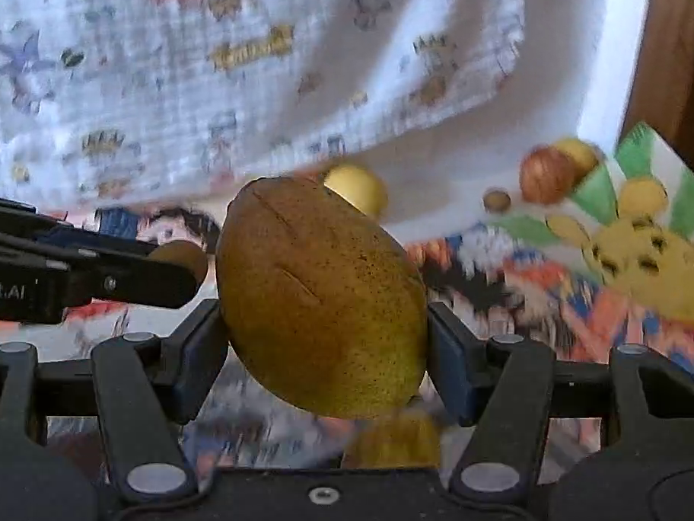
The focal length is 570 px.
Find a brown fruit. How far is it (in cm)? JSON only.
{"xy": [321, 308], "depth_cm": 12.0}
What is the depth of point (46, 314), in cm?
15.4
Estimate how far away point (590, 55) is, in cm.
63.2
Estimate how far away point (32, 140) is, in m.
0.415
